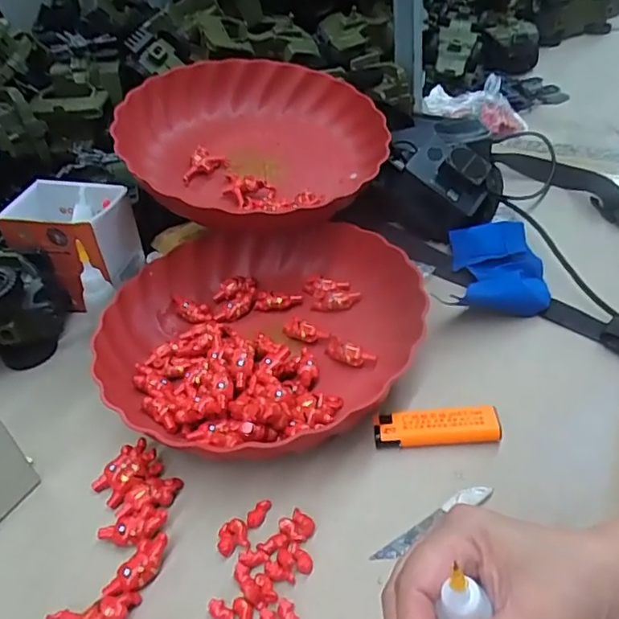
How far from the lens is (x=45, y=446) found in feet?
1.345

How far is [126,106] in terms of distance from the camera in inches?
20.71

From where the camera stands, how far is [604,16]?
107.7 cm

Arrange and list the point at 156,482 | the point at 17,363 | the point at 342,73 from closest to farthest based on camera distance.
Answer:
1. the point at 156,482
2. the point at 17,363
3. the point at 342,73

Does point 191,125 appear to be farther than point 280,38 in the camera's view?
No

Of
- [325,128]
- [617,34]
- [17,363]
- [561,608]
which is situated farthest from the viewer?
[617,34]

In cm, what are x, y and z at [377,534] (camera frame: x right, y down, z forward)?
(4.0, 13.2, 32.9)

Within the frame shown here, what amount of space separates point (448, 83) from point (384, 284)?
0.546 meters

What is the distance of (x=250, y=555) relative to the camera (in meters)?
0.319

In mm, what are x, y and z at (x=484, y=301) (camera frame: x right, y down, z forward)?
(137, -6, 441)

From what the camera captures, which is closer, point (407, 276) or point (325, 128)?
point (407, 276)

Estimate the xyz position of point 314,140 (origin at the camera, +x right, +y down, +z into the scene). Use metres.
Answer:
(0.005, -0.175, 0.582)

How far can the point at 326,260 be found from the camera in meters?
0.506

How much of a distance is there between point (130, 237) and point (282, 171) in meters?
0.159

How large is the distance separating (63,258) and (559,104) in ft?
2.416

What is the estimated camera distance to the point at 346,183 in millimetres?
539

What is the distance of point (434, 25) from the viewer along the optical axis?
945 mm

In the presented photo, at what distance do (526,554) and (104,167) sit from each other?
509mm

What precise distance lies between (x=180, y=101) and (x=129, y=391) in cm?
31.9

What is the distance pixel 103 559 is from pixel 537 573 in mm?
240

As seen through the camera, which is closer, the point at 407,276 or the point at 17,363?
the point at 407,276

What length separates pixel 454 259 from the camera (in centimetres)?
51.2

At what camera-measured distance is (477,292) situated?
439mm
